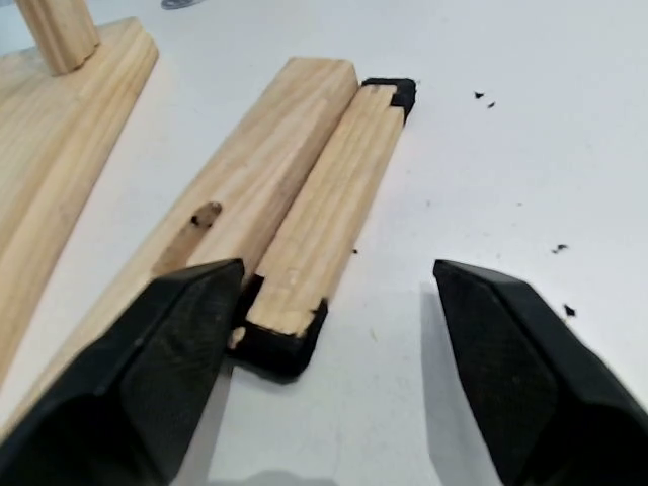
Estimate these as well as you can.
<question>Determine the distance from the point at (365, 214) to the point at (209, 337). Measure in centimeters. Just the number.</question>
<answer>6.7</answer>
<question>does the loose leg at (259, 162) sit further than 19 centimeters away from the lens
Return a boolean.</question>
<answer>False</answer>
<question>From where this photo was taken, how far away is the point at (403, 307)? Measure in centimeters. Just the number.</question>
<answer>9.7</answer>
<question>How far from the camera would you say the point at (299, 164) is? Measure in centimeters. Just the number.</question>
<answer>11.6</answer>
